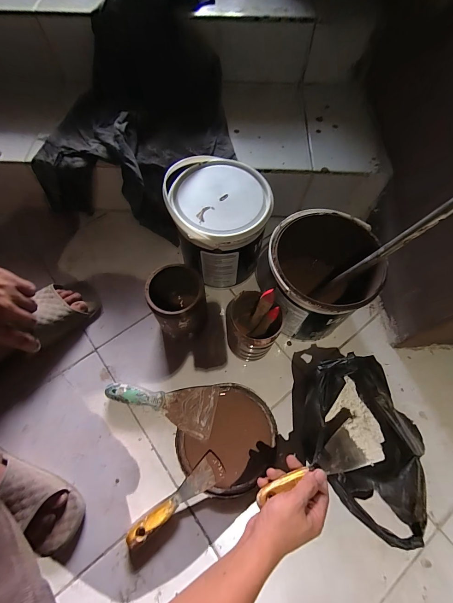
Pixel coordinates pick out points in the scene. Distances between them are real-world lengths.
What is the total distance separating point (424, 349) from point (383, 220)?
11.90 inches

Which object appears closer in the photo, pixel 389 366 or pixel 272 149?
pixel 389 366

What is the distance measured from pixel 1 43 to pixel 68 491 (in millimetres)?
1087

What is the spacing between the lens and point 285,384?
550 millimetres

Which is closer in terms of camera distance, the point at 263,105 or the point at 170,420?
the point at 170,420

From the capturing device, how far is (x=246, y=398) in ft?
1.716

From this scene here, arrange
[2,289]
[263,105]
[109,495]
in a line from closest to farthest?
[2,289]
[109,495]
[263,105]

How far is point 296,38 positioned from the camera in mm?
680

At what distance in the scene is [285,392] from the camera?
1.783 feet

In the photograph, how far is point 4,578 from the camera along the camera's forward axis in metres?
0.203

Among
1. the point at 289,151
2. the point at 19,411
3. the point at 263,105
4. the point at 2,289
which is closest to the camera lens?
the point at 2,289

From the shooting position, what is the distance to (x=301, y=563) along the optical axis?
1.437 ft

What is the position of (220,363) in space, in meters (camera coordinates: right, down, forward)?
(-0.012, 0.125, 0.560)

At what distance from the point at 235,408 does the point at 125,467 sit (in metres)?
0.218

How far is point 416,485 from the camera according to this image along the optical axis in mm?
372

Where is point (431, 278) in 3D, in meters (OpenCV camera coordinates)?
(0.358, -0.041, 0.486)

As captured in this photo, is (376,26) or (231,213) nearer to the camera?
(231,213)

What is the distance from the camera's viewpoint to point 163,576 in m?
0.431

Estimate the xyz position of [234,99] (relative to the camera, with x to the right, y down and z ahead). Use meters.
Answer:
(0.022, -0.558, 0.771)

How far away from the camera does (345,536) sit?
0.452m

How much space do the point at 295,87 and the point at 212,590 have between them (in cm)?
101.4

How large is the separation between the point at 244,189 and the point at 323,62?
50.8 cm

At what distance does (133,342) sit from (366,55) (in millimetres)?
883
